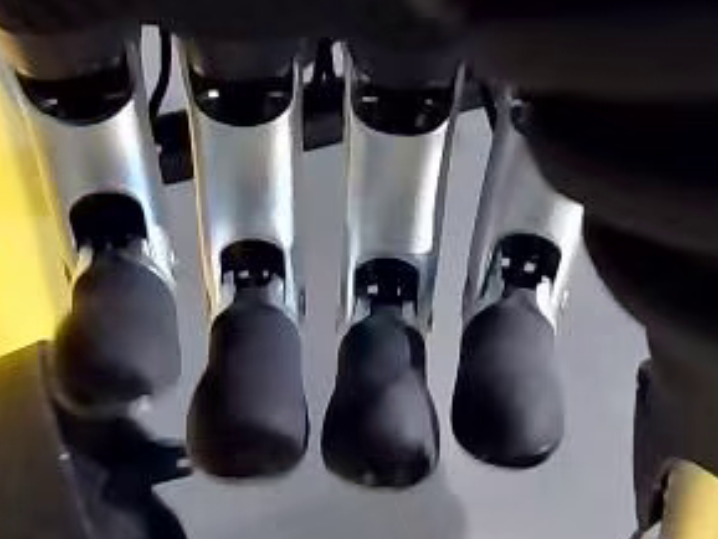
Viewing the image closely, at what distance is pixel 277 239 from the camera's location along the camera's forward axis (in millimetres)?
159

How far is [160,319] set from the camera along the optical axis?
0.142 metres

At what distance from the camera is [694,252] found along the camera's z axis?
0.205ft

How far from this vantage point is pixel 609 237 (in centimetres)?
7.2

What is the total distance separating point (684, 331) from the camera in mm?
66

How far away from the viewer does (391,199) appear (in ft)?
0.503

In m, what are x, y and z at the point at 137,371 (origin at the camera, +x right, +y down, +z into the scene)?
(-0.040, 0.019, 0.137)

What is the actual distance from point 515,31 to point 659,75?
1.1 centimetres

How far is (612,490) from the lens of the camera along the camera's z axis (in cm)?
77.0

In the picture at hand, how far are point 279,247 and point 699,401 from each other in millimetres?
100

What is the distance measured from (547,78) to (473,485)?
30.01 inches

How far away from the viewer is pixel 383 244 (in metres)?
0.157

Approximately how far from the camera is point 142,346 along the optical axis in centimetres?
13.8

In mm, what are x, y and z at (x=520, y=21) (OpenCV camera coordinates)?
(12, -17, 57)

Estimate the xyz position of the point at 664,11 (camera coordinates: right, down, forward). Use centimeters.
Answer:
(1.9, -1.6, 5.0)
